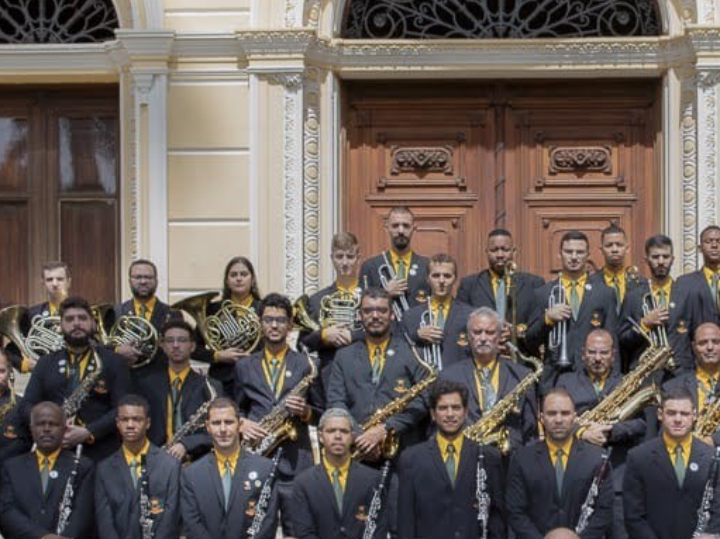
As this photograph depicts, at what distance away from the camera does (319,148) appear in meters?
11.2

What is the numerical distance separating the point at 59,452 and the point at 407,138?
180 inches

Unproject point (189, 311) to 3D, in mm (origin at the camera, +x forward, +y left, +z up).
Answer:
(9215, 1085, -276)

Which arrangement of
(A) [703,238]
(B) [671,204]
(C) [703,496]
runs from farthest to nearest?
(B) [671,204], (A) [703,238], (C) [703,496]

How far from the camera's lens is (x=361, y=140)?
1151 centimetres

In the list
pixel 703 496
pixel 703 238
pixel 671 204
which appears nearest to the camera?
pixel 703 496

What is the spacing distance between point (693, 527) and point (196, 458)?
9.97 feet

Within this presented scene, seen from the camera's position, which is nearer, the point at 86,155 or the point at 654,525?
the point at 654,525

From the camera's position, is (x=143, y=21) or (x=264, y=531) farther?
(x=143, y=21)

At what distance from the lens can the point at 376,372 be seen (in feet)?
27.2

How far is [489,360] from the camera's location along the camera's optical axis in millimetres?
8116

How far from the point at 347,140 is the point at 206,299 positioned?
273 centimetres

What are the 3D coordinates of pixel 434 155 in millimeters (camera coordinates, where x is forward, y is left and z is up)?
(11372, -606, 918)

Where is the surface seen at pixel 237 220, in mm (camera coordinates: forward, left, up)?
(11070, 935, 377)

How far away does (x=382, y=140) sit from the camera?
1151cm

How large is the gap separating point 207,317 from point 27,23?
13.0 feet

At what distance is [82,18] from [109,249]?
1.87 m

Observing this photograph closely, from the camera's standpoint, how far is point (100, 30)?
38.5 feet

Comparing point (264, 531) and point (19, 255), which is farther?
point (19, 255)

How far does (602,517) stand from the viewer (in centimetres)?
744

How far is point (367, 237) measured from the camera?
11460 millimetres

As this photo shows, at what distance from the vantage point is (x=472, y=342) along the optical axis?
8085mm

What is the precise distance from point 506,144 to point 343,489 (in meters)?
4.48
